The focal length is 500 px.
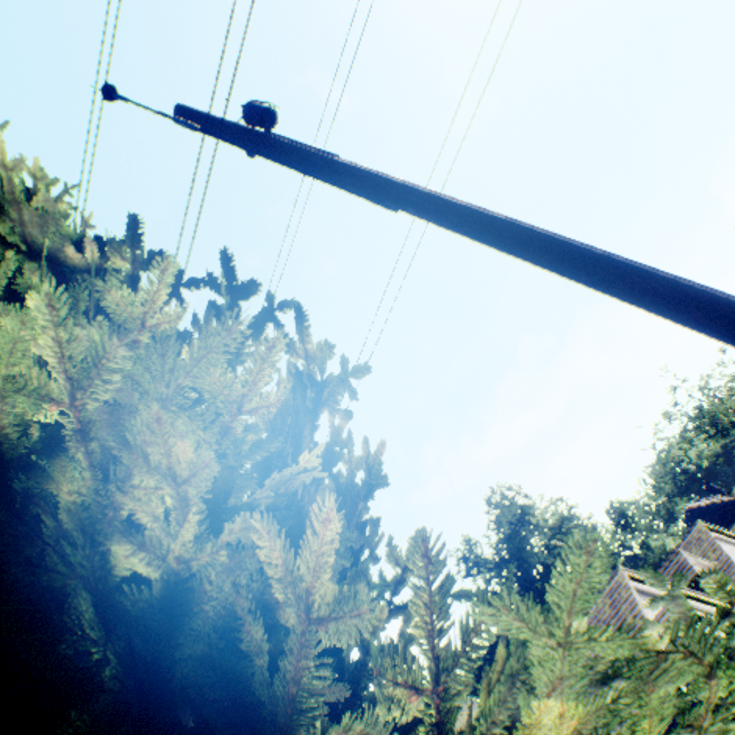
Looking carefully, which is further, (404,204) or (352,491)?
(404,204)

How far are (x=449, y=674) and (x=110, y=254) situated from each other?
3049mm

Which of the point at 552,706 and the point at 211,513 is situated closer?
the point at 552,706

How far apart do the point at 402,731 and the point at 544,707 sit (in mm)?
1267

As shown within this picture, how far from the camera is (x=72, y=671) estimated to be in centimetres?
127

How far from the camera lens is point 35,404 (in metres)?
1.29

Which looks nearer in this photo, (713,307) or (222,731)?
(222,731)

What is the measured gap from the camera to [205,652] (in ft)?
4.41

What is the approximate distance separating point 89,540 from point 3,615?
0.84ft

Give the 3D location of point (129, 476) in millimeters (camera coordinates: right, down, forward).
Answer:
(-705, 323, 1433)

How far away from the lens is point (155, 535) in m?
1.38

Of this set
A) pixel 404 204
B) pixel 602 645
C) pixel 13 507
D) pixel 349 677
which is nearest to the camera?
pixel 602 645

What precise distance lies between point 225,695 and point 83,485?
707 mm

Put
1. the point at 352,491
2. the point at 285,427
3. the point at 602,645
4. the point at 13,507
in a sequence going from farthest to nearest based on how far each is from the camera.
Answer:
the point at 285,427 → the point at 352,491 → the point at 13,507 → the point at 602,645

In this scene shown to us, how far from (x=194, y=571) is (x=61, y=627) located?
0.38 m

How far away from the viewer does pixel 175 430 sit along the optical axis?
1985 mm

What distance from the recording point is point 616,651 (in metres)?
1.00

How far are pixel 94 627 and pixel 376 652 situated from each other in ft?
3.25

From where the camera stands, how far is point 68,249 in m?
3.78

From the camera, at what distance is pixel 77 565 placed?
4.42 feet

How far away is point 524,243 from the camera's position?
3109mm

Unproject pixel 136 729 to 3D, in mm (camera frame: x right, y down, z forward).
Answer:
(-670, 1052, 1354)

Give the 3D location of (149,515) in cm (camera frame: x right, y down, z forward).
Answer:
(-62, 42, 137)
